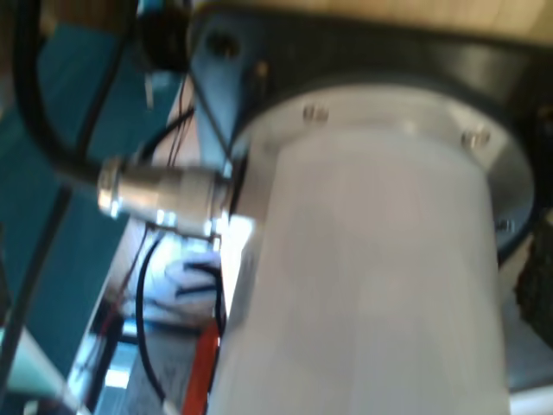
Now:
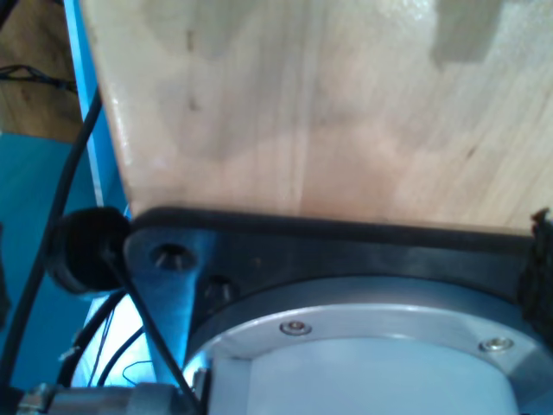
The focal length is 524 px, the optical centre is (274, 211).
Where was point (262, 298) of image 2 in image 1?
[290, 83]
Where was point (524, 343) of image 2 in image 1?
[499, 135]
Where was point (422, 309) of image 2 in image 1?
[414, 94]
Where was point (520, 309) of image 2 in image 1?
[496, 104]
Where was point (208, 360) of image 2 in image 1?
[246, 140]
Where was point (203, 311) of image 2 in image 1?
[244, 100]
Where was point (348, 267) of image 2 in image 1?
[360, 60]
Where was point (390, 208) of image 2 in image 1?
[399, 7]
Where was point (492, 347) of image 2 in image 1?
[473, 139]
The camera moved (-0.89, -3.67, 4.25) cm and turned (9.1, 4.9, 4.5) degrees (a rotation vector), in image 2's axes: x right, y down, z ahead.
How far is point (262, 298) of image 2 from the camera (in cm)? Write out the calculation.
Same point in image 1: (290, 83)
Lens distortion: small
Without the rotation = (290, 83) rotated by (-9.1, -4.9, -4.5) degrees = (239, 169)
Disparity in y = 169 − 298 = -129 px
Pixels from centre = 169 − 211 = -42 px
Depth = (focal length × move down − pixels from centre × move ahead) / disparity = (524 × (-3.67) − (-42) × 4.25) / (-129) = (-1923.08 − (-178.5)) / (-129) = -1744.58 / (-129) = 13.5 cm
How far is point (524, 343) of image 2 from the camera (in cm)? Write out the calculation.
Same point in image 1: (499, 135)
Lens distortion: small
Without the rotation = (499, 135) rotated by (-9.1, -4.9, -4.5) degrees = (442, 205)
Disparity in y = 205 − 343 = -138 px
Pixels from centre = 205 − 211 = -6 px
Depth = (focal length × move down − pixels from centre × move ahead) / disparity = (524 × (-3.67) − (-6) × 4.25) / (-138) = (-1923.08 − (-25.5)) / (-138) = -1897.58 / (-138) = 13.8 cm
